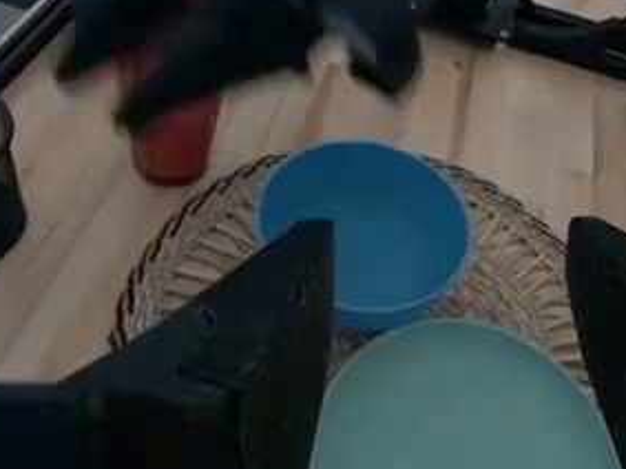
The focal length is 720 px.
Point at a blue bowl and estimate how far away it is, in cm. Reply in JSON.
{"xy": [366, 186], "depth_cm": 55.9}
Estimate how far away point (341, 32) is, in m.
0.273
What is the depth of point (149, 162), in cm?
56.2
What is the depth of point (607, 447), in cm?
47.1
